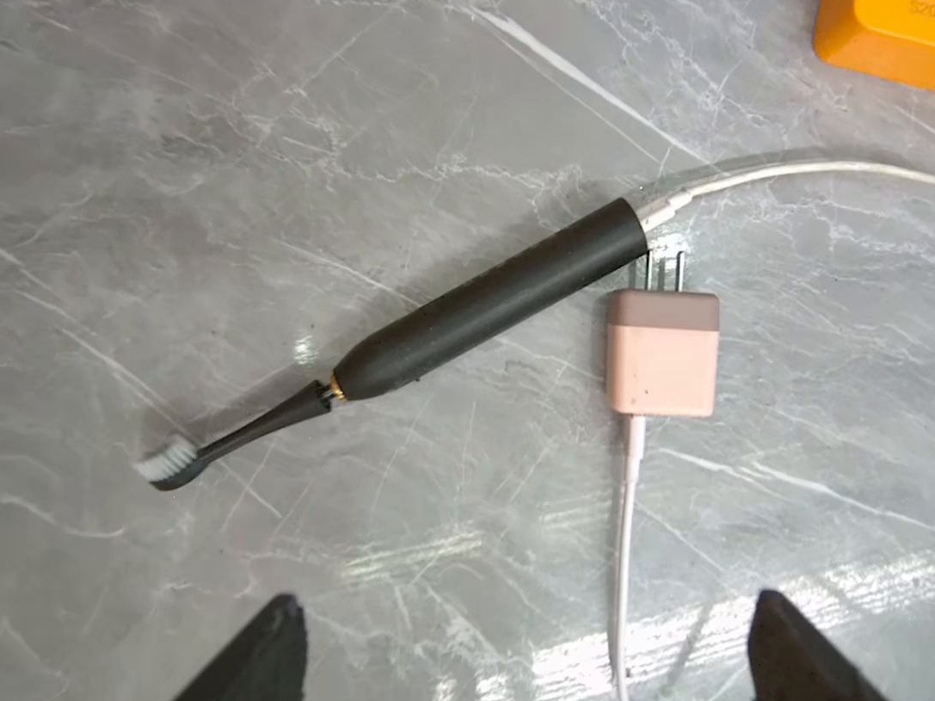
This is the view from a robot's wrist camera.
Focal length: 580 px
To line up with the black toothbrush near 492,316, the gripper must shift left.
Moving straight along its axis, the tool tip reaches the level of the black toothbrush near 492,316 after 140 millimeters.
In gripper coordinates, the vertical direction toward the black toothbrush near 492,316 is down.
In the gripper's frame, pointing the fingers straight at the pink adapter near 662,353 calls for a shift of 50 millimeters right and 32 millimeters down.
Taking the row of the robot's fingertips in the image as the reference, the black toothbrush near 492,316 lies above it.
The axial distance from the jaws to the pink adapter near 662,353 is 129 millimeters.
